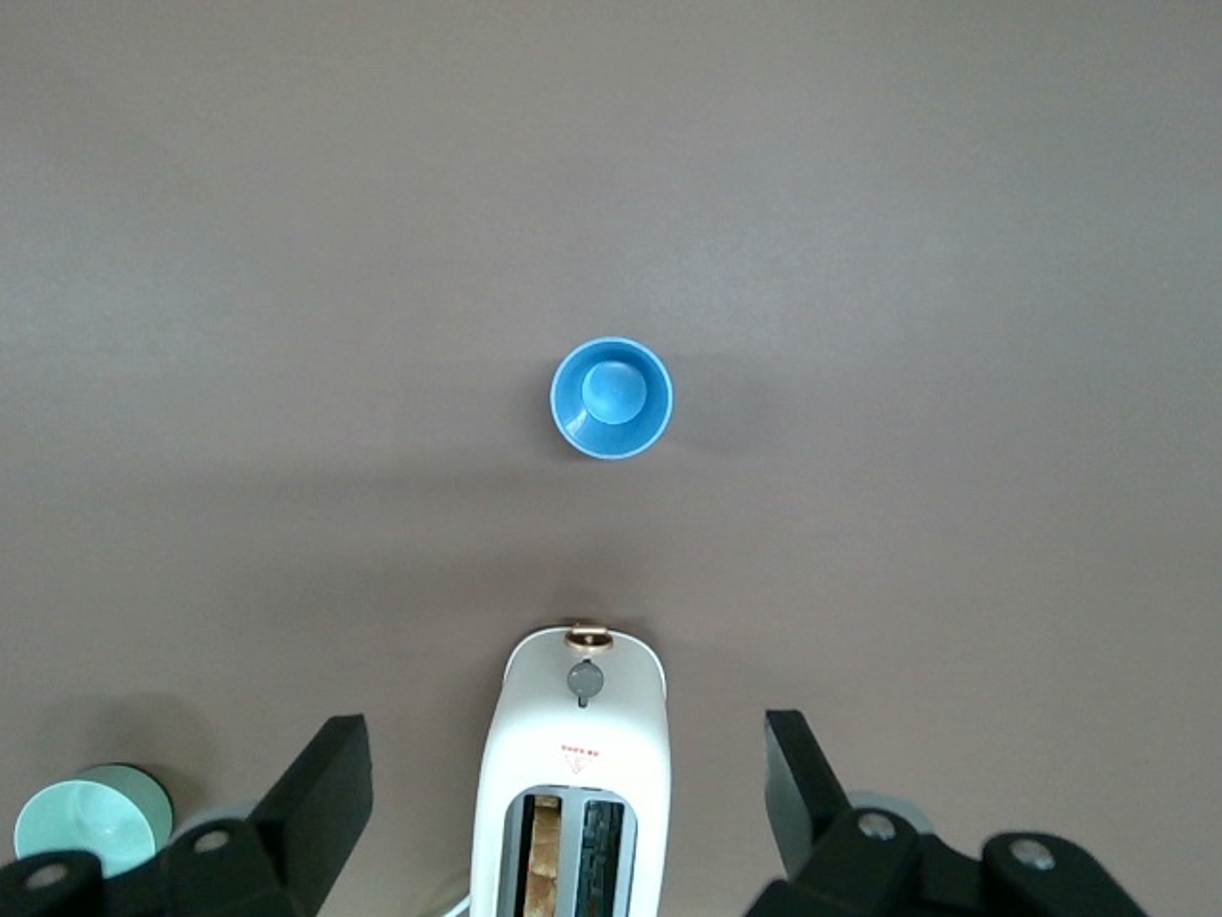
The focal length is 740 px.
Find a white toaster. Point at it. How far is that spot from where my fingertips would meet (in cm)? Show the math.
Where the fingertips would meet: pixel (567, 730), depth: about 16.4 cm
White toaster: pixel (583, 765), depth: about 48.1 cm
Forward = object depth - fingertip depth = 48.1 - 16.4 = 31.7 cm
Right of the fingertips: about -1.0 cm
Down from the fingertips: about 13.8 cm
Total distance = sqrt(forward^2 + right^2 + down^2) = sqrt(31.7^2 + (-1.0)^2 + 13.8^2) = 34.6 cm
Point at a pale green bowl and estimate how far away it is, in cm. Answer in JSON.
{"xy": [86, 822], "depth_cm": 65.2}
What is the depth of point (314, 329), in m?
0.608
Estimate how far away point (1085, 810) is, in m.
0.654
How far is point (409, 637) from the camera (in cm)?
64.6
